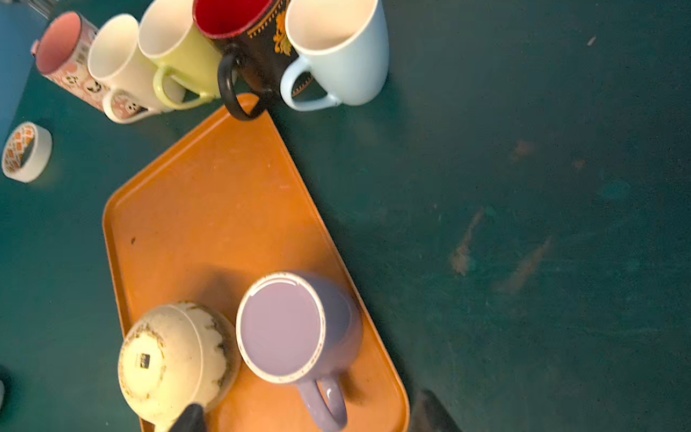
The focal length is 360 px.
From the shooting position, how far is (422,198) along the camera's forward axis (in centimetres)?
34.9

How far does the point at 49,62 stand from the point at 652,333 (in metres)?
0.637

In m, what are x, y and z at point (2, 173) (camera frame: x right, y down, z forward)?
(-0.620, -0.072, 0.565)

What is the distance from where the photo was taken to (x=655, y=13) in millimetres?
336

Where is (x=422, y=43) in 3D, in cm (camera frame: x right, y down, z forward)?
(7.5, -16.6, 38.9)

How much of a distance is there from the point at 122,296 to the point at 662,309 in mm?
505

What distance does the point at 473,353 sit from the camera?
30.7 centimetres

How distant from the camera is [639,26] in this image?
1.106 feet

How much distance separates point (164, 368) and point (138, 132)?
0.343m

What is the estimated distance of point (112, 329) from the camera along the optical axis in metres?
0.411

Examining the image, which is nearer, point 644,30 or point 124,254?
point 644,30

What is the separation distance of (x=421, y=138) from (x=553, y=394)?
0.711 ft

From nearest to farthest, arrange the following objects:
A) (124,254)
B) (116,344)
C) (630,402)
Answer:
(630,402) → (116,344) → (124,254)

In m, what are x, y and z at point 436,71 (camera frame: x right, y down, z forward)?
(0.086, -0.134, 0.377)

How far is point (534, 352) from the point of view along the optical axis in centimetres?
29.8

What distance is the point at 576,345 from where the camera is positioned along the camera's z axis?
293 millimetres

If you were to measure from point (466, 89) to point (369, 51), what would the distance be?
0.347 feet

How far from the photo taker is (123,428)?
0.375 metres

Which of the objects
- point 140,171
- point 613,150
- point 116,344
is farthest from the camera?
point 140,171

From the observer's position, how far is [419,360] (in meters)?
0.315

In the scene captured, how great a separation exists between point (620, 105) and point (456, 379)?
9.52 inches

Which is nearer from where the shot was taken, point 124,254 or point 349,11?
point 349,11
